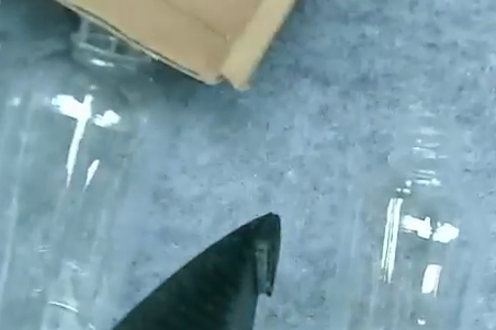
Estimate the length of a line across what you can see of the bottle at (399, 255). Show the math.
Real size ≈ 4.6 cm
Opposite edges: (341, 249), (475, 265)
Apparent size = √((475 - 341)² + (265 - 249)²) = 135 px
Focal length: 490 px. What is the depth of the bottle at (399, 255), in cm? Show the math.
Depth = focal length × real size / apparent size = 490 × 4.6 / 135 = 16.7 cm
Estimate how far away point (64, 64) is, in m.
0.149
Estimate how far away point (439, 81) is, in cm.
14.9
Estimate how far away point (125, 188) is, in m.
0.161
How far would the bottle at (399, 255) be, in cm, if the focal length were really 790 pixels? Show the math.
Depth = focal length × real size / apparent size = 790 × 4.6 / 135 = 26.9 cm
